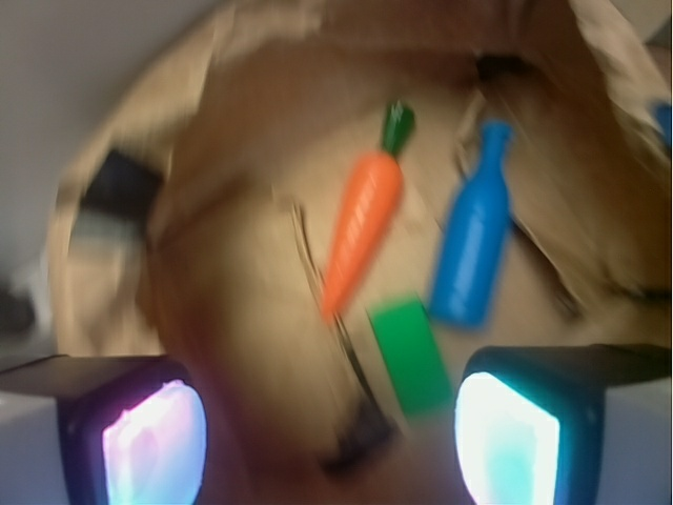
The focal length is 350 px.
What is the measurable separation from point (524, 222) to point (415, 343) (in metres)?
0.093

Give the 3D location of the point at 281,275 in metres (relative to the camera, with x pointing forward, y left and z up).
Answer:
(0.206, 0.023, -0.010)

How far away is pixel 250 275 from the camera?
207mm

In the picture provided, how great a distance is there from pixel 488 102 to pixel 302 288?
158 mm

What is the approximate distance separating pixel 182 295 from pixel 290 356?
0.245ft

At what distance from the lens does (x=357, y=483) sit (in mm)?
189

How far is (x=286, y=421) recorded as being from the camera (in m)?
0.197

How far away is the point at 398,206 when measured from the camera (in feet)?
0.666

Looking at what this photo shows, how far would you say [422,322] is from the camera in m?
0.185

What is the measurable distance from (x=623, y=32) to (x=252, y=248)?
19.5 cm

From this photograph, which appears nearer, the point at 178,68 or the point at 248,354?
the point at 178,68

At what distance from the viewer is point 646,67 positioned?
0.347 feet

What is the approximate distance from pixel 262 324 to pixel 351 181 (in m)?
0.098

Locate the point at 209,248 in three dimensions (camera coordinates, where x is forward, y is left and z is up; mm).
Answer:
(210, 67, 5)

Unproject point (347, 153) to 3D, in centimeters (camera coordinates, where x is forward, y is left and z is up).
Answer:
(21.2, -1.7, 6.4)

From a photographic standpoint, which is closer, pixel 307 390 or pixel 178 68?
pixel 178 68

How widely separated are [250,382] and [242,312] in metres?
0.040

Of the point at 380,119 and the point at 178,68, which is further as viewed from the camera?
the point at 380,119

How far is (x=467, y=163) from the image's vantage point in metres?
0.199

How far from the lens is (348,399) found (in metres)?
0.195

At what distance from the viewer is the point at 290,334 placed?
202mm
